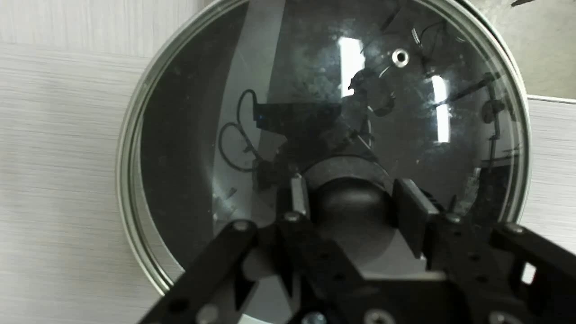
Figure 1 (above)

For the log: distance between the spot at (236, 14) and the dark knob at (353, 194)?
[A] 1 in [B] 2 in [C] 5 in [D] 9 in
C
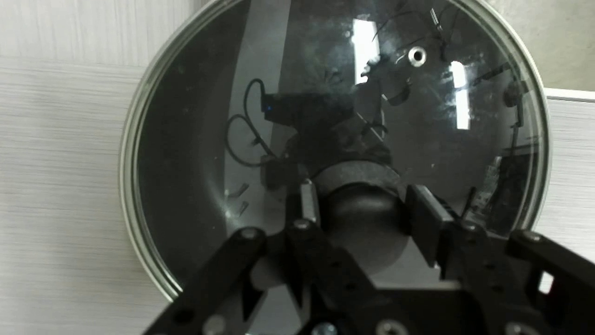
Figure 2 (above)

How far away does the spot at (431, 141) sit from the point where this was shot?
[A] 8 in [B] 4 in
A
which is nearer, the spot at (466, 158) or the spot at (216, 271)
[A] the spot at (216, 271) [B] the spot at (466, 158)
A
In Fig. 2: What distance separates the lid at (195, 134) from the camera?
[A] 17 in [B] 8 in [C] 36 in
B
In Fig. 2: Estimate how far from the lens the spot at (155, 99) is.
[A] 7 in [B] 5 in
A
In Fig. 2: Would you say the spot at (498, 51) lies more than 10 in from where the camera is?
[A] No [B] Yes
A
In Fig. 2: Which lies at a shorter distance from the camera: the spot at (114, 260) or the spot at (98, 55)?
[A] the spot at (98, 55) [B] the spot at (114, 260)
A
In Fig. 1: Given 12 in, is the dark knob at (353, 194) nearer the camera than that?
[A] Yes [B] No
A
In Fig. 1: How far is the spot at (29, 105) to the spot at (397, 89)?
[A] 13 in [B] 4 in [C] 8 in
A
